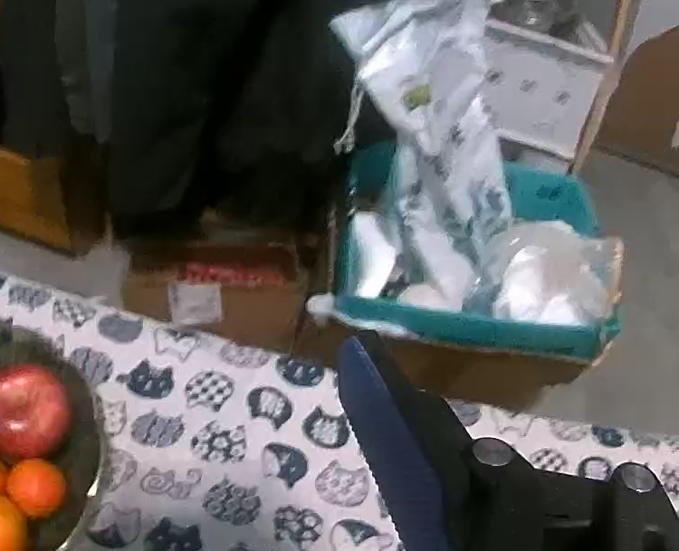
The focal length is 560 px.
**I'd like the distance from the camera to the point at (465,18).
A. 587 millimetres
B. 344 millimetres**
A. 587 millimetres

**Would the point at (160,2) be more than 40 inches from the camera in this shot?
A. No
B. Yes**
A. No

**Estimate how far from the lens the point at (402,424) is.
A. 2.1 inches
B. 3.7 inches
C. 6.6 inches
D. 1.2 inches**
B. 3.7 inches

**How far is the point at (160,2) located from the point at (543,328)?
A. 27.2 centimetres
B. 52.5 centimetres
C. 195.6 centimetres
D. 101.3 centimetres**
B. 52.5 centimetres

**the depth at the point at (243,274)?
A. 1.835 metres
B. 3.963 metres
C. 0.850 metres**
C. 0.850 metres

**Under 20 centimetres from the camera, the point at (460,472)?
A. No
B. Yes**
B. Yes

